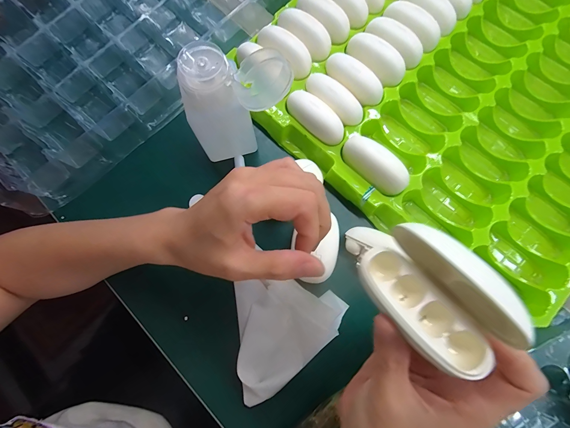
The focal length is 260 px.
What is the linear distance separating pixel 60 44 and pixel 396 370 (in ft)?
1.430

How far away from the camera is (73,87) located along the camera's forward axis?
0.283 metres

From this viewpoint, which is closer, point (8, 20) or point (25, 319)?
point (8, 20)

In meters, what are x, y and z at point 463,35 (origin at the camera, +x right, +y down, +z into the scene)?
(0.204, -0.204, 0.298)

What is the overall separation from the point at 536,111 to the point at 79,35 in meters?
0.538

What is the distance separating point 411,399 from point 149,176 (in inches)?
12.45

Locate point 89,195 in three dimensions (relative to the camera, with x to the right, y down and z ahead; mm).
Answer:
(-207, -20, 276)

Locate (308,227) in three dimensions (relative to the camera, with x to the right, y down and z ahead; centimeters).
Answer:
(1.3, 0.7, 14.3)

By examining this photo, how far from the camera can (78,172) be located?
0.899ft

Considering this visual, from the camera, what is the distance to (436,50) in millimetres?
287

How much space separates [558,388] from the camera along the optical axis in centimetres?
22.7

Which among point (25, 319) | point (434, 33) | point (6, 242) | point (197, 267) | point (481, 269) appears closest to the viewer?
point (481, 269)

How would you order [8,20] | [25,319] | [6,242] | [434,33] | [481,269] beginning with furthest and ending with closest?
[25,319] → [8,20] → [434,33] → [6,242] → [481,269]

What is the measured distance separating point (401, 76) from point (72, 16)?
0.371 meters

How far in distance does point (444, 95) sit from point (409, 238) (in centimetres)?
24.7

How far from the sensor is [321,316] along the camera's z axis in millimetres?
231

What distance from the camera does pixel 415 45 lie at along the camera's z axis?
270 mm

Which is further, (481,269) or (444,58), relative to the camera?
(444,58)

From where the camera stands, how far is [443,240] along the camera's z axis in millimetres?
123

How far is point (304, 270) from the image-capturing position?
13.8 centimetres

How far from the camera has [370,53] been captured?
0.898 feet

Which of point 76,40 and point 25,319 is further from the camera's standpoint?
point 25,319
